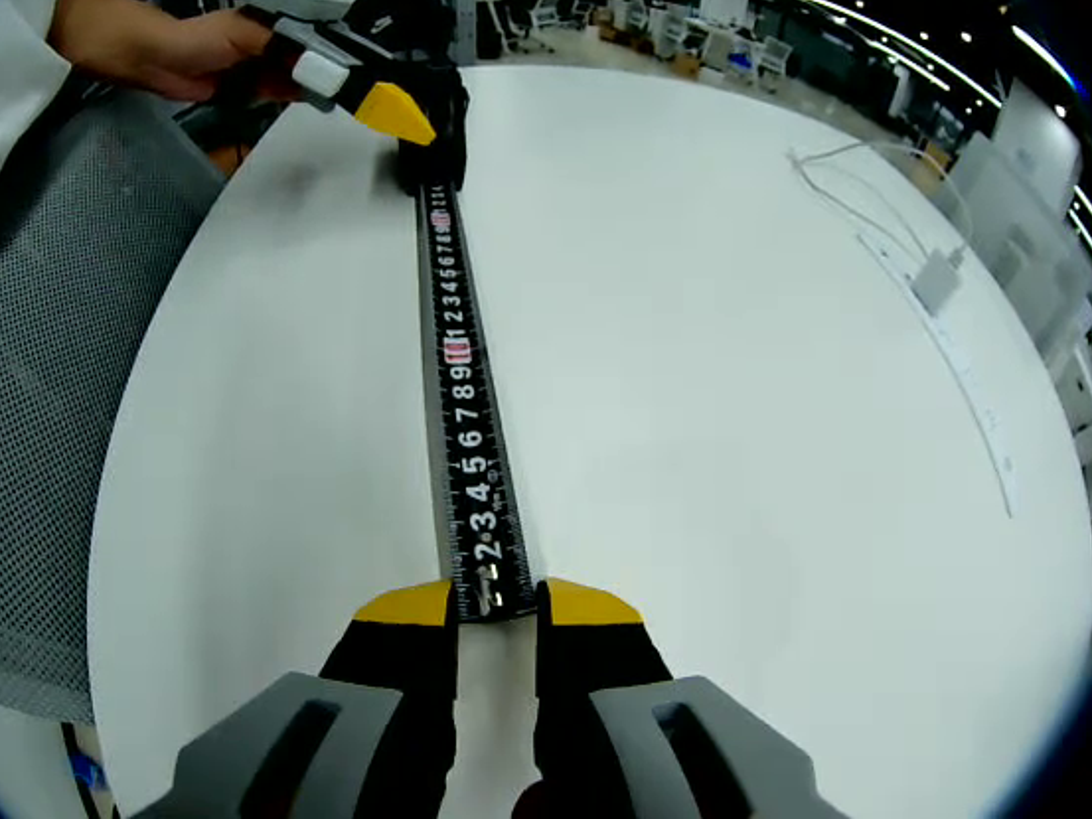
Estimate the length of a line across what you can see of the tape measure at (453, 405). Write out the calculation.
Physical size ≈ 2.5 cm
Edge pixels: (430, 410), (494, 397)
Size in the image = sqrt((494 - 430)^2 + (410 - 397)^2) = 65 px
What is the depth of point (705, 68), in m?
2.964
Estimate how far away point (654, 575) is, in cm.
12.6
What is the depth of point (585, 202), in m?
0.253
